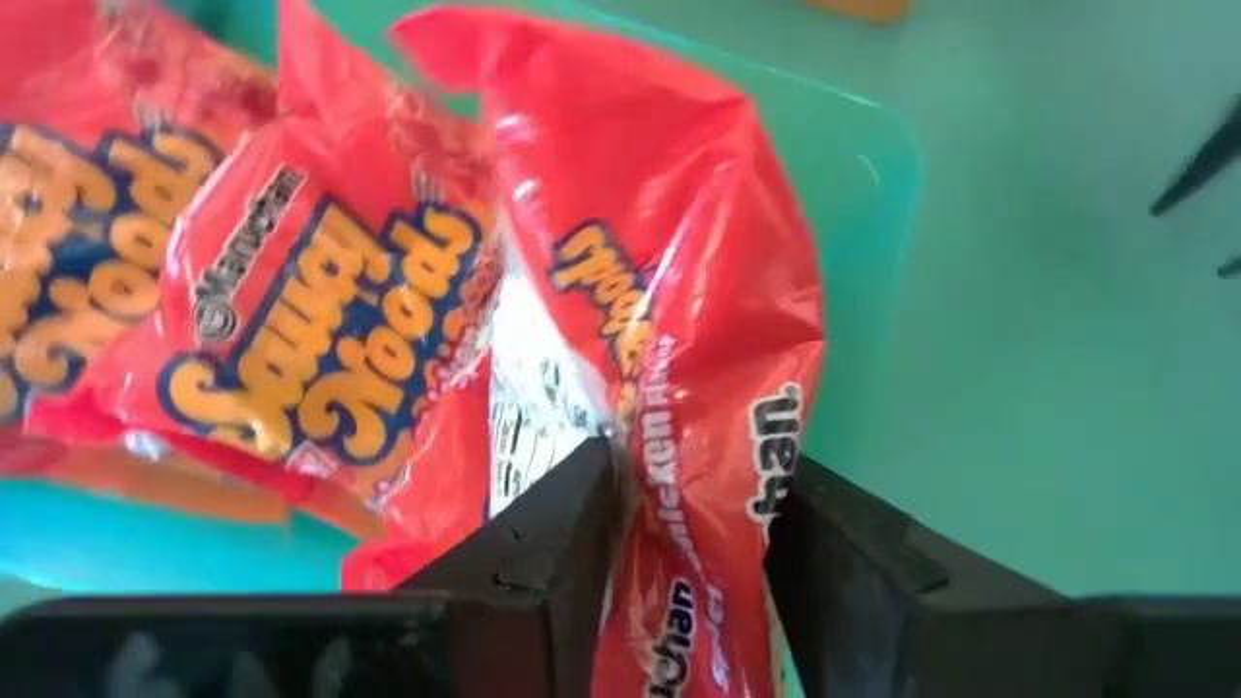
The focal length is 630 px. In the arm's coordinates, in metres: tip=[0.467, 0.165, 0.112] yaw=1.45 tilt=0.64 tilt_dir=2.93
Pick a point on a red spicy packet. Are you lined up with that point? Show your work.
Red spicy packet: at (299, 349)
Spot straight below the gripper: (683, 465)
Gap right in the picture ≈ -0.085 m
Gap up in the picture ≈ 0.032 m
Picture right, in the arm's axes = (cos(yaw), sin(yaw)) = (cos(1.45), sin(1.45)) = (0.121, 0.993)
Picture up, in the arm's axes = (-sin(yaw), cos(yaw)) = (-0.993, 0.121)
Move = gap right * picture right + gap up * picture up = -0.085 * (0.121, 0.993) + 0.032 * (-0.993, 0.121) = (-0.042, -0.081) m
Goal = tip + move = (0.467, 0.165) + (-0.042, -0.081) = (0.425, 0.084) m
Distance to move = sqrt((-0.042)^2 + (-0.081)^2) = 0.091 m
Lined up (within 0.02 m)? 0.091 >= 0.02, so no
